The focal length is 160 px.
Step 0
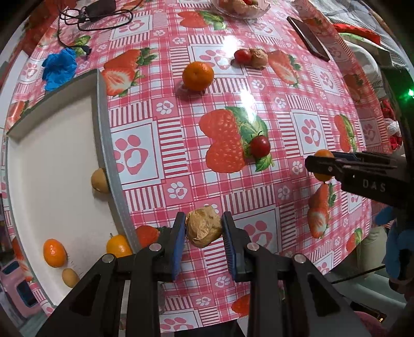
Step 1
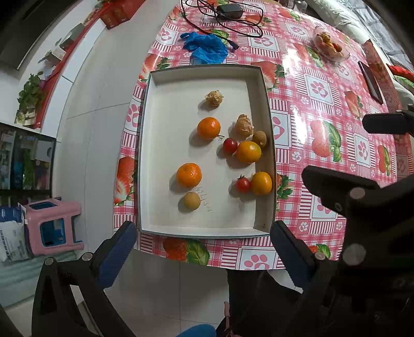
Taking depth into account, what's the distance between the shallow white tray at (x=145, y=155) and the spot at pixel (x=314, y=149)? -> 30.3 cm
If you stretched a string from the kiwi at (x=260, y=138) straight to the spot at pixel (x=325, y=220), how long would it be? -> 20.0 cm
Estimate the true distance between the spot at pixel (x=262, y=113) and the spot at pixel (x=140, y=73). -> 24.4 cm
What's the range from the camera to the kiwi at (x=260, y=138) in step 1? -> 22.6 cm
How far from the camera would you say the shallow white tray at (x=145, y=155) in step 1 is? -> 25.7 cm
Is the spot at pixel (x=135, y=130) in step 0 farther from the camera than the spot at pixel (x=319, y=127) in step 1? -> no
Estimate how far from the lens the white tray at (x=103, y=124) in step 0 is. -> 12.8 cm
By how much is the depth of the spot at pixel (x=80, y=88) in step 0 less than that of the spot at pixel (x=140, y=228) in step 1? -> 9.8 cm
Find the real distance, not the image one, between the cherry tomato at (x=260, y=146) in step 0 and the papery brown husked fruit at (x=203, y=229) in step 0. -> 10.5 cm
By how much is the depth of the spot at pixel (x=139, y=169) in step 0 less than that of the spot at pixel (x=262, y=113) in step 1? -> 8.7 cm
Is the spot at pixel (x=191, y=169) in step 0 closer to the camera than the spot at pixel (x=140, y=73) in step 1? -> yes
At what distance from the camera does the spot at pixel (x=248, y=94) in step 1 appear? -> 25.4 cm
